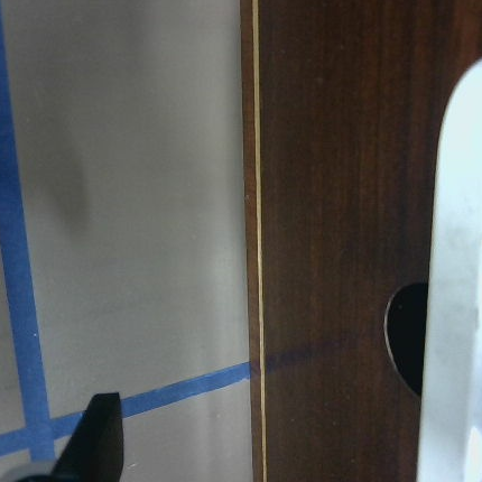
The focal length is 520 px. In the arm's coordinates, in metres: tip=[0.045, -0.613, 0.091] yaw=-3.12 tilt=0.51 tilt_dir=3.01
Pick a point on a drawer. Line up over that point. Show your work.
Drawer: at (357, 168)
Where the gripper would land: (165, 307)
Error right in the picture ≈ 0.040 m
Error up in the picture ≈ 0.068 m
Picture right, in the arm's axes = (cos(yaw), sin(yaw)) = (cos(-3.12), sin(-3.12)) = (-1.000, -0.022)
Picture up, in the arm's axes = (-sin(yaw), cos(yaw)) = (0.022, -1.000)
Move = error right × picture right + error up × picture up = 0.040 × (-1.000, -0.022) + 0.068 × (0.022, -1.000) = (-0.039, -0.069) m
Target = tip + move = (0.045, -0.613) + (-0.039, -0.069) = (0.006, -0.682) m
Length of the move = √((-0.039)² + (-0.069)²) = 0.079 m
Lined up before the move (within 0.02 m)? 0.079 ≥ 0.02, so no
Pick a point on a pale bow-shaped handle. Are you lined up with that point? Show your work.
Pale bow-shaped handle: at (463, 281)
Where the gripper would land: (165, 307)
Error right in the picture ≈ 0.005 m
Error up in the picture ≈ 0.054 m
Picture right, in the arm's axes = (cos(yaw), sin(yaw)) = (cos(-3.12), sin(-3.12)) = (-1.000, -0.022)
Picture up, in the arm's axes = (-sin(yaw), cos(yaw)) = (0.022, -1.000)
Move = error right × picture right + error up × picture up = 0.005 × (-1.000, -0.022) + 0.054 × (0.022, -1.000) = (-0.004, -0.054) m
Target = tip + move = (0.045, -0.613) + (-0.004, -0.054) = (0.041, -0.667) m
Length of the move = √((-0.004)² + (-0.054)²) = 0.054 m
Lined up (within 0.02 m)? 0.054 ≥ 0.02, so no
